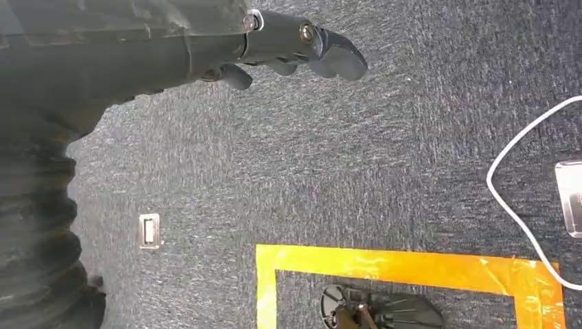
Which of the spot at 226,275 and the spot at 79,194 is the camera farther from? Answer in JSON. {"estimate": "spot at 79,194"}
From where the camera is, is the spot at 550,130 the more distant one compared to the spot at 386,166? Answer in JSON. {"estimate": false}
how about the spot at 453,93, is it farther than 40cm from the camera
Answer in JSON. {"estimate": true}
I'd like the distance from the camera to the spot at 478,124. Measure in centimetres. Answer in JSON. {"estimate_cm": 53.2}
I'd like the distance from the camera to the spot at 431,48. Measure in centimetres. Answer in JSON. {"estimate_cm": 58.9}
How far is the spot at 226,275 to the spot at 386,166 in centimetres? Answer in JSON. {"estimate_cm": 55.5}
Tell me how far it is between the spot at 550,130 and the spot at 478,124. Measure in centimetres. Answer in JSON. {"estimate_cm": 10.1}
